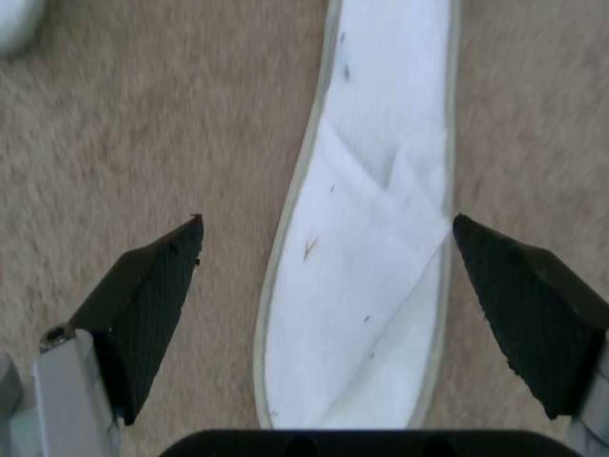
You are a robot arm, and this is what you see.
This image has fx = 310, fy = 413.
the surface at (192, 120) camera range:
179 millimeters
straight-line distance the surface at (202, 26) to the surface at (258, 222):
95 millimeters
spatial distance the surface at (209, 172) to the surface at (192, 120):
26 millimeters
